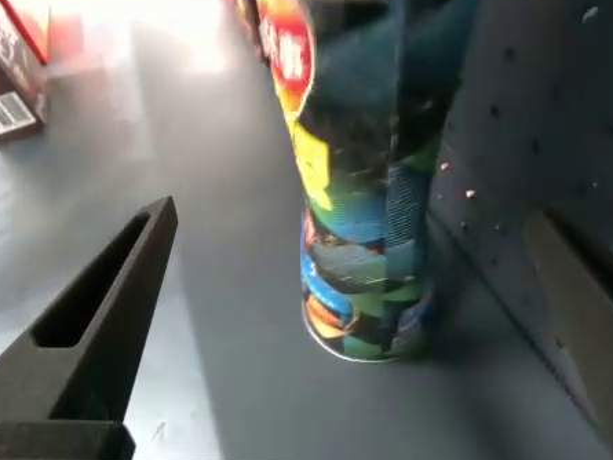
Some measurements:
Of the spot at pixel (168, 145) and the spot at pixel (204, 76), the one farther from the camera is the spot at pixel (204, 76).
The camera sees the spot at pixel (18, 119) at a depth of 362 millimeters.
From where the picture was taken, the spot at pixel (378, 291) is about 171 millimeters away.
